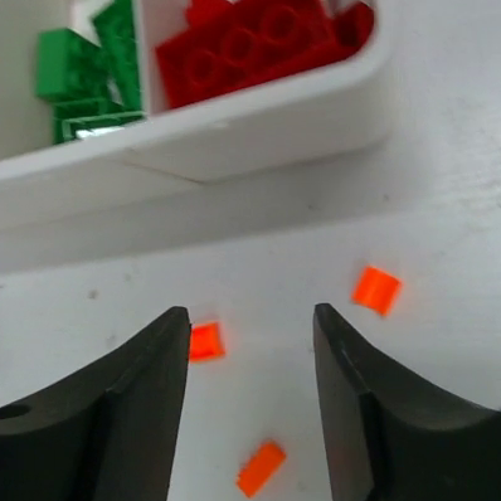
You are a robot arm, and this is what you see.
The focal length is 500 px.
viewer distance to the small orange lego at <379, 288> (cm) ... 20
L/R of the orange two-stud lego at <205, 339> w.r.t. gripper ... left
the small orange lego at <379, 288> lateral side relative to the gripper ... right
forward gap from fingertips along the gripper's pointing direction to the orange two-stud lego at <205, 339> (cm) ... 4
